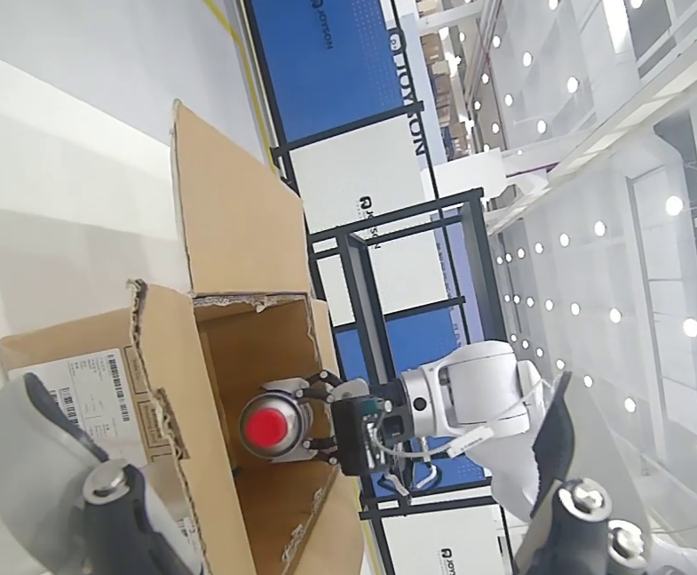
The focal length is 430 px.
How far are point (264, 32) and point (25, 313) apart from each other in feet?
11.972

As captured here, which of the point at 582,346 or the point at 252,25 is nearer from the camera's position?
the point at 252,25

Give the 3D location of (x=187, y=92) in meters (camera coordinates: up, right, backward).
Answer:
(0.981, -0.816, -2.319)

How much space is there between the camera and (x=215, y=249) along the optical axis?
12.14 inches

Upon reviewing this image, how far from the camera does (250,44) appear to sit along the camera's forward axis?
11.346 feet

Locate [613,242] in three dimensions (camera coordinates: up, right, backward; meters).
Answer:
(0.573, 3.297, -5.328)

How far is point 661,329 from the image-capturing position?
4752 millimetres

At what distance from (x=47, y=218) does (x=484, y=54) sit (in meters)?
6.848

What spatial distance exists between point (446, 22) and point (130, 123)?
517.0 centimetres

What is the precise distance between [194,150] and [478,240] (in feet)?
2.850

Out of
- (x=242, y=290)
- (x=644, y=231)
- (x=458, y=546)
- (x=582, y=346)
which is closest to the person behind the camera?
(x=242, y=290)

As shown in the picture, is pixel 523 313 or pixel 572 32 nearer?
pixel 572 32

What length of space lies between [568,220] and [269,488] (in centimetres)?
653.3

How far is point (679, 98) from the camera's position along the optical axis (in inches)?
170.96

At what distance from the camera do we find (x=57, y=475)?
80 millimetres

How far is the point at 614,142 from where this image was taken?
5053mm

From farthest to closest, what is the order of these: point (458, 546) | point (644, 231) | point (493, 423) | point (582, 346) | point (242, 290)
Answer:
1. point (582, 346)
2. point (644, 231)
3. point (458, 546)
4. point (493, 423)
5. point (242, 290)

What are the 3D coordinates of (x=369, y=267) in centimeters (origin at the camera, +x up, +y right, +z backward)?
(6.3, 6.9, -140.5)

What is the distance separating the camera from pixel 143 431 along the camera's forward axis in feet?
0.878

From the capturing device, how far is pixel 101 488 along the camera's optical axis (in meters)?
0.077

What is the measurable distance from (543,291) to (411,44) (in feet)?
14.758

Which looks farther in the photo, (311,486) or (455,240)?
(455,240)

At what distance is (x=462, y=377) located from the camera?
446 mm
